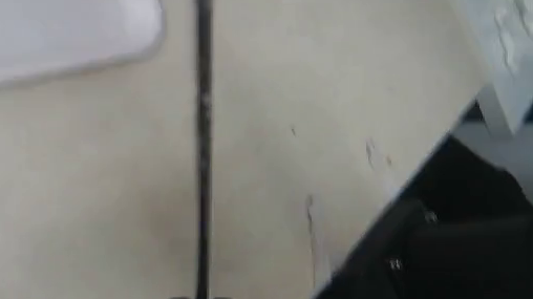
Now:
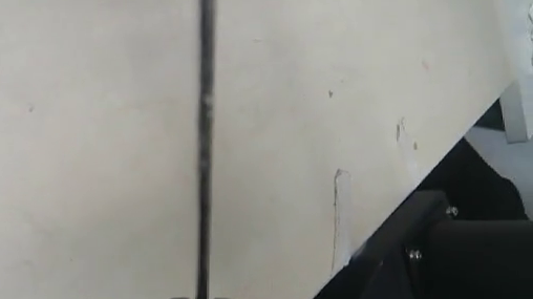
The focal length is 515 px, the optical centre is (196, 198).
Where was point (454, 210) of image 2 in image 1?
[434, 216]
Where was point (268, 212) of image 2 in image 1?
[244, 245]
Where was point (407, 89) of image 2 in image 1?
[371, 110]
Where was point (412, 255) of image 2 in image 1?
[393, 264]
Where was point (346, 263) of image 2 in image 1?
[328, 281]
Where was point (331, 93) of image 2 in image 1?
[294, 131]
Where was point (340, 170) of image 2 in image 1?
[312, 196]
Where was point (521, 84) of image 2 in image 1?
[495, 83]
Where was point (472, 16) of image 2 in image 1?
[431, 30]
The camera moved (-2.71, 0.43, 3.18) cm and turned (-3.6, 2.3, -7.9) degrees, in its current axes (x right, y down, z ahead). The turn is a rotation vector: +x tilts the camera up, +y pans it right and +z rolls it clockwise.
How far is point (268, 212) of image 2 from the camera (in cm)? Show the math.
In image 1: (244, 245)
Lens distortion: small
Corrected for the turn = (244, 245) rotated by (3.6, -2.3, 7.9) degrees = (218, 217)
Shift in x = 218 - 268 = -50 px
Pixels from centre = 218 - 196 = 22 px
Depth = (focal length * move right - pixels from centre * move ahead) / shift = (515 * (-2.71) - 22 * 3.18) / (-50) = (-1395.65 - 69.96) / (-50) = -1465.61 / (-50) = 29.3 cm
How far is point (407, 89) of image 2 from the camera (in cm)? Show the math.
In image 1: (371, 110)
Lens distortion: small
Corrected for the turn = (371, 110) rotated by (3.6, -2.3, 7.9) degrees = (363, 101)
Shift in x = 363 - 407 = -44 px
Pixels from centre = 363 - 196 = 167 px
Depth = (focal length * move right - pixels from centre * move ahead) / shift = (515 * (-2.71) - 167 * 3.18) / (-44) = (-1395.65 - 531.06) / (-44) = -1926.71 / (-44) = 43.8 cm
